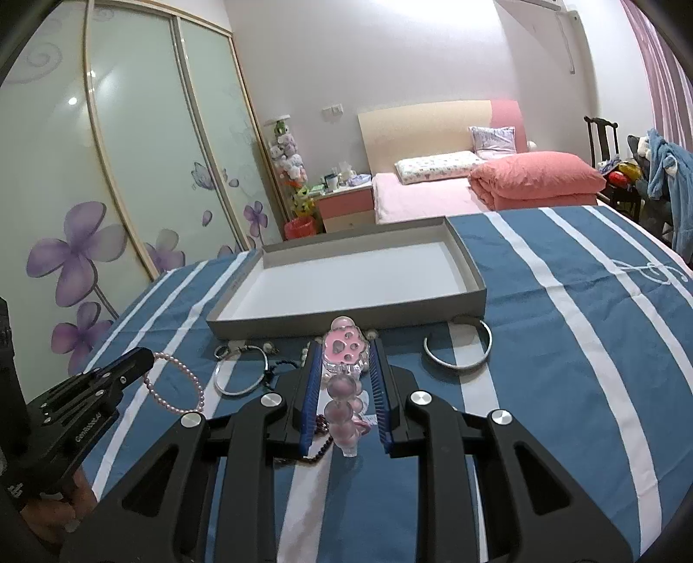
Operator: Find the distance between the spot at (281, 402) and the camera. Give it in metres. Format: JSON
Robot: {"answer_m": 0.07}
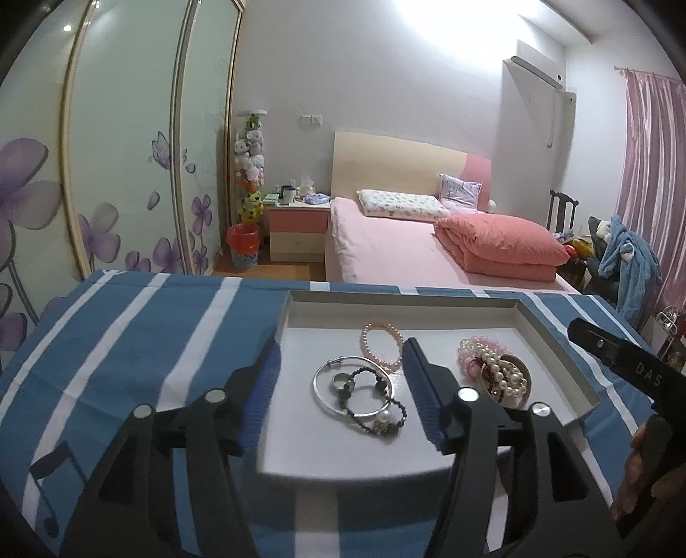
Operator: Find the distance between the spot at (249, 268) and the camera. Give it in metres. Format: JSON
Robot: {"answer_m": 1.89}
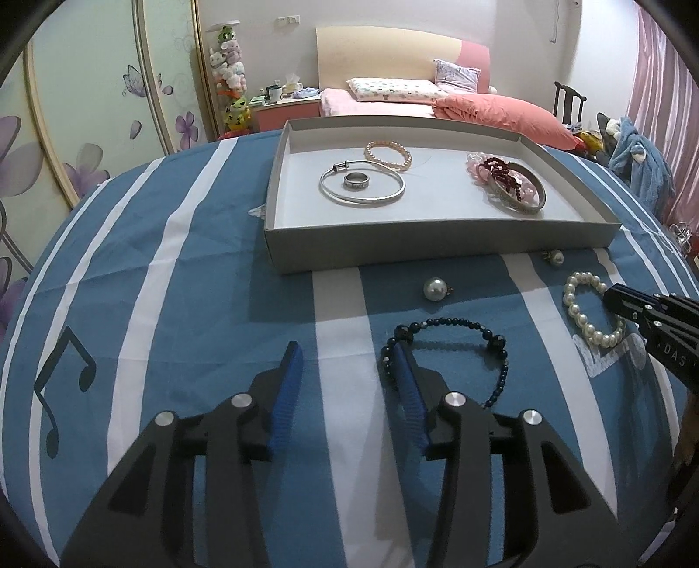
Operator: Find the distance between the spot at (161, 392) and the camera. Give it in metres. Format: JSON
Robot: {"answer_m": 0.11}
